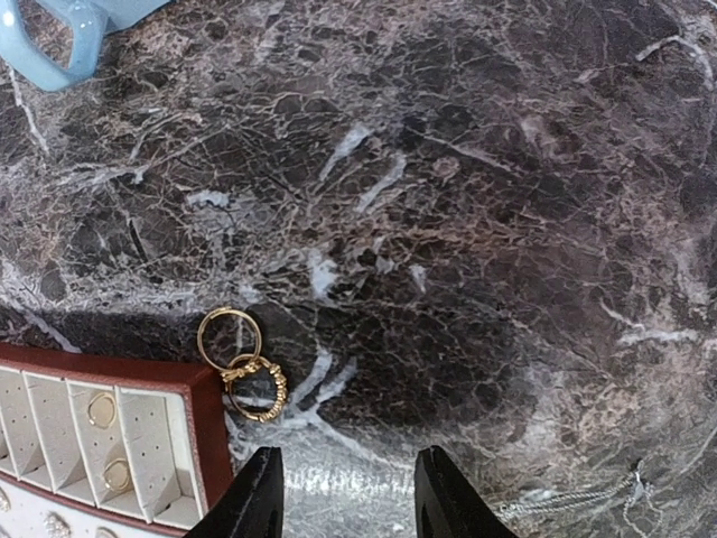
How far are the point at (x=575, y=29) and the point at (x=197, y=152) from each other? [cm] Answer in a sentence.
A straight line from the point at (x=575, y=29) to the point at (x=197, y=152) would be 15.4 centimetres long.
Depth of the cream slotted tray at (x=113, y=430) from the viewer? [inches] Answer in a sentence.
The camera is separated from the cream slotted tray at (x=113, y=430) by 4.5 inches.
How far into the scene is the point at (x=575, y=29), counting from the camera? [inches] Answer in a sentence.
From the viewpoint of this photo, the point at (x=575, y=29) is 4.5 inches away.
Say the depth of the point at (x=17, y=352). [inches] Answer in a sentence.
In this image, the depth of the point at (x=17, y=352) is roughly 4.6 inches.
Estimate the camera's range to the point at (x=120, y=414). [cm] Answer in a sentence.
The camera is separated from the point at (x=120, y=414) by 10.3 centimetres.
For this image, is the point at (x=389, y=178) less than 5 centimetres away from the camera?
nope
